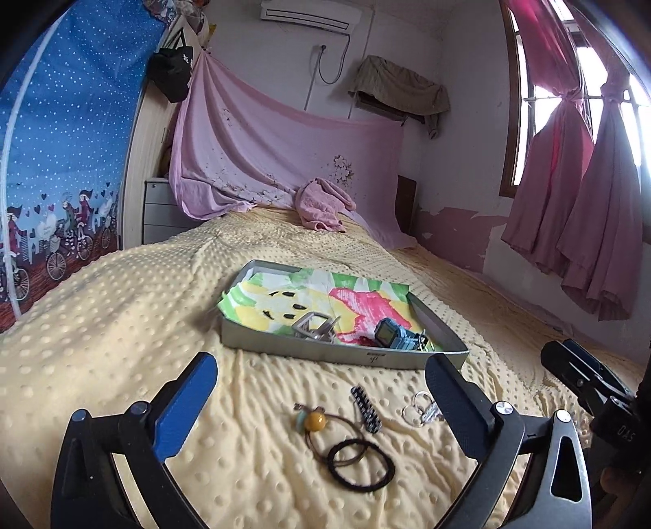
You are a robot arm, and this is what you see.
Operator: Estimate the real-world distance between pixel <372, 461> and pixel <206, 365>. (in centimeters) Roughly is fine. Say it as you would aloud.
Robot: sixteen centimetres
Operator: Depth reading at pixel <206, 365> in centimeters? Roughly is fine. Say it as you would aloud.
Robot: ten centimetres
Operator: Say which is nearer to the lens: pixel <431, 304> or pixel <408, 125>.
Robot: pixel <431, 304>
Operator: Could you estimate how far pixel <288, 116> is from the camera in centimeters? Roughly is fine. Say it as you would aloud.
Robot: one hundred fifty centimetres
